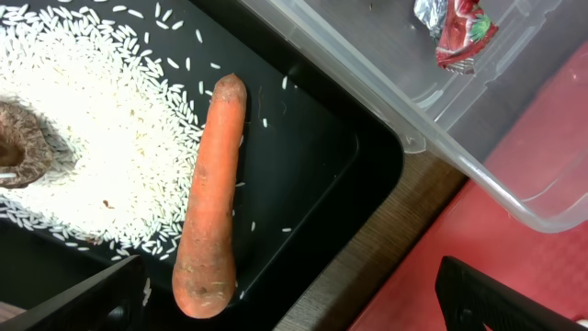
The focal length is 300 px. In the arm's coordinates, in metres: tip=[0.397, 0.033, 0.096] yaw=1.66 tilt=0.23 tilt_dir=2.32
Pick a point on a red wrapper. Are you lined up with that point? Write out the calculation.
Red wrapper: pixel (470, 28)
Where the gripper would land: (264, 168)
Gap right in the image: about 0.108 m
Gap up in the image: about 0.083 m
Image right, in the arm's axes = (cos(yaw), sin(yaw)) = (cos(1.66), sin(1.66)) = (-0.089, 0.996)
Image up, in the arm's axes = (-sin(yaw), cos(yaw)) = (-0.996, -0.089)
Move = gap right * image right + gap up * image up = 0.108 * (-0.089, 0.996) + 0.083 * (-0.996, -0.089) = (-0.092, 0.100) m
Target = tip + move = (0.397, 0.033) + (-0.092, 0.100) = (0.305, 0.133) m
Length of the move = sqrt((-0.092)^2 + 0.100^2) = 0.136 m
Lined up (within 0.02 m)? 0.136 >= 0.02, so no
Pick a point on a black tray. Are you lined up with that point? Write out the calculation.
Black tray: pixel (322, 160)
Where the gripper would land: (264, 168)
Gap right in the image: about 0.037 m
Gap up in the image: about 0.004 m
Image right, in the arm's axes = (cos(yaw), sin(yaw)) = (cos(1.66), sin(1.66)) = (-0.089, 0.996)
Image up, in the arm's axes = (-sin(yaw), cos(yaw)) = (-0.996, -0.089)
Move = gap right * image right + gap up * image up = 0.037 * (-0.089, 0.996) + 0.004 * (-0.996, -0.089) = (-0.007, 0.036) m
Target = tip + move = (0.397, 0.033) + (-0.007, 0.036) = (0.390, 0.069) m
Length of the move = sqrt((-0.007)^2 + 0.036^2) = 0.037 m
Lined up (within 0.02 m)? 0.037 >= 0.02, so no
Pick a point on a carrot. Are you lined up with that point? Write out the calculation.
Carrot: pixel (203, 280)
Where the gripper would land: (264, 168)
Gap right in the image: about -0.039 m
Gap up in the image: about -0.055 m
Image right, in the arm's axes = (cos(yaw), sin(yaw)) = (cos(1.66), sin(1.66)) = (-0.089, 0.996)
Image up, in the arm's axes = (-sin(yaw), cos(yaw)) = (-0.996, -0.089)
Move = gap right * image right + gap up * image up = -0.039 * (-0.089, 0.996) + (-0.055) * (-0.996, -0.089) = (0.058, -0.034) m
Target = tip + move = (0.397, 0.033) + (0.058, -0.034) = (0.455, -0.001) m
Length of the move = sqrt(0.058^2 + (-0.034)^2) = 0.067 m
Lined up (within 0.02 m)? 0.067 >= 0.02, so no
